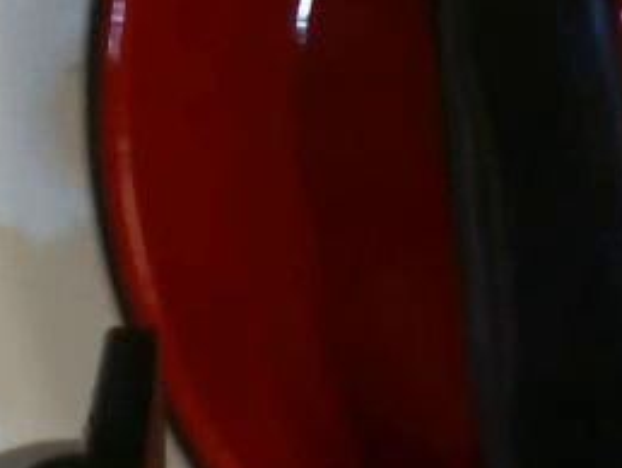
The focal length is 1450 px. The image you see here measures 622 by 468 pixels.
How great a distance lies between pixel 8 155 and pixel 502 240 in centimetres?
10.6

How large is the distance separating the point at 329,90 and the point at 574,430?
82 millimetres

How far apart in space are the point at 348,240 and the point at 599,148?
64mm

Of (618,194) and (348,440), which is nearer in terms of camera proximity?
(618,194)

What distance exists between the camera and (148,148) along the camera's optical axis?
25.4cm

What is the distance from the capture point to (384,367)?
284 millimetres

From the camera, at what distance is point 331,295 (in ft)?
0.93

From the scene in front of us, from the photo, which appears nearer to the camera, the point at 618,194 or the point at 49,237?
the point at 618,194

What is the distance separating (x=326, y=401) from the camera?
0.28 meters

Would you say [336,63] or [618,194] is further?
[336,63]

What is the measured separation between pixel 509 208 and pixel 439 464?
71mm

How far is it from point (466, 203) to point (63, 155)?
88 millimetres

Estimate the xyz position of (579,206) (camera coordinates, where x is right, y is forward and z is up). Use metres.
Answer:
(0.042, 0.232, 0.005)

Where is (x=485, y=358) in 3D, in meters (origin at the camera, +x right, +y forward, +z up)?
(0.028, 0.240, -0.020)

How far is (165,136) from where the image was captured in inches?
10.13

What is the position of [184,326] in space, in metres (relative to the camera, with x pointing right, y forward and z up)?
(-0.022, 0.257, -0.016)

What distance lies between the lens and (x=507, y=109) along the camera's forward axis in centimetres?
23.2

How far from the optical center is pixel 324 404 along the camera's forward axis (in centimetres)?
28.0

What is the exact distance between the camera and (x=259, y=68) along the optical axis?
27.4 cm

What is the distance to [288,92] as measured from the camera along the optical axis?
277 mm

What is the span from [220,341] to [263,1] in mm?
64
